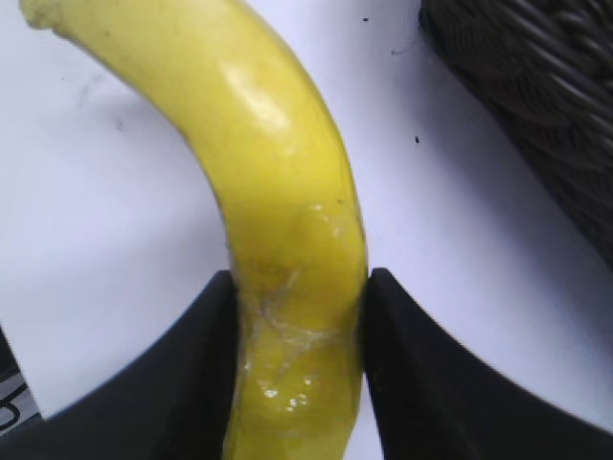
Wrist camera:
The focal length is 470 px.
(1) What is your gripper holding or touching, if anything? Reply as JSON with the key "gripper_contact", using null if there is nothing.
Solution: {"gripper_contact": "banana"}
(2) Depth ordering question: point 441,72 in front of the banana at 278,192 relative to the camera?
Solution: no
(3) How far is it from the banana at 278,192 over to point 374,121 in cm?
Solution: about 11.7 cm
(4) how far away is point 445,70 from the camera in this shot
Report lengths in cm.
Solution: about 20.1 cm
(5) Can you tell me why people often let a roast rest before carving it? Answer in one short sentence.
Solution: Resting helps the meat keep more of its juices when it is cut.
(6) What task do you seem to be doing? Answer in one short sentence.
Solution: I seem to be picking up or moving a banana near a dark woven basket.
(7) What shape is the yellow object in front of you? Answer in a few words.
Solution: Long and curved
